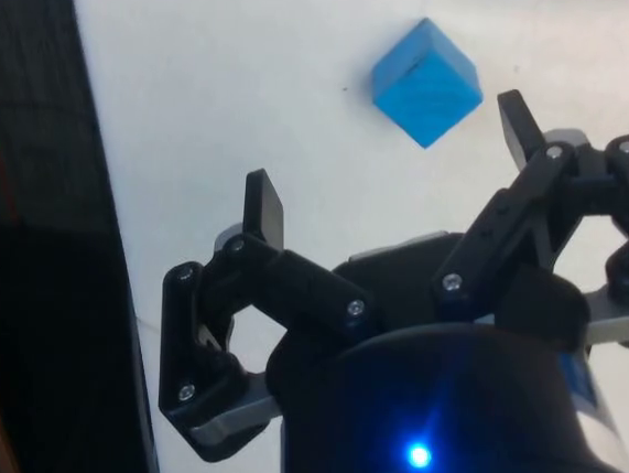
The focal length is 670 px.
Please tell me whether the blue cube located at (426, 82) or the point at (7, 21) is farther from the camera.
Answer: the point at (7, 21)
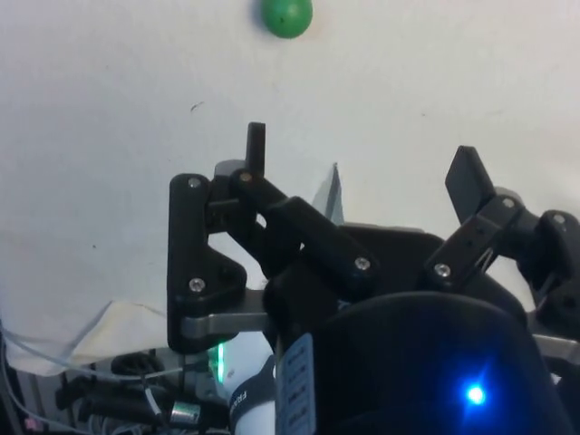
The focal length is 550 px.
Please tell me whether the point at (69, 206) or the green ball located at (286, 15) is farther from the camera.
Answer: the point at (69, 206)
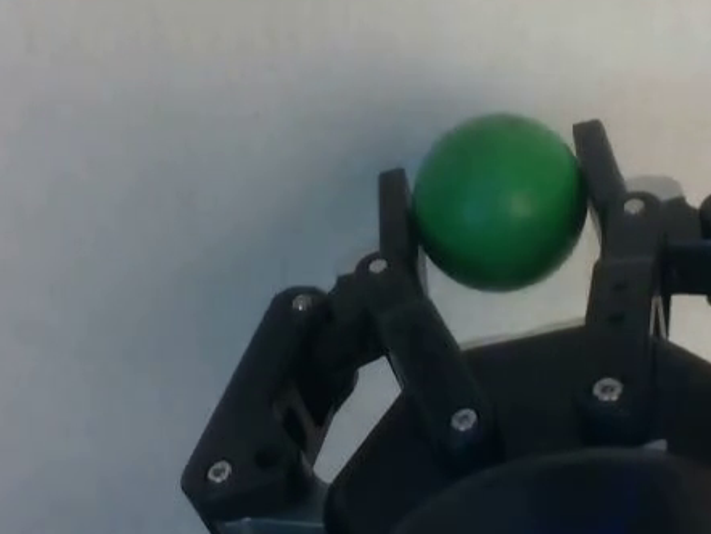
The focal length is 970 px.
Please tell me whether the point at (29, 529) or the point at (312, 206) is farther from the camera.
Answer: the point at (29, 529)
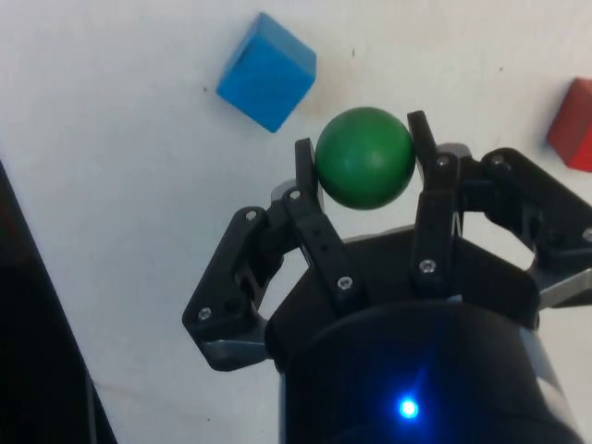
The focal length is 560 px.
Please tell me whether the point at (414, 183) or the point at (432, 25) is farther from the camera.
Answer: the point at (414, 183)
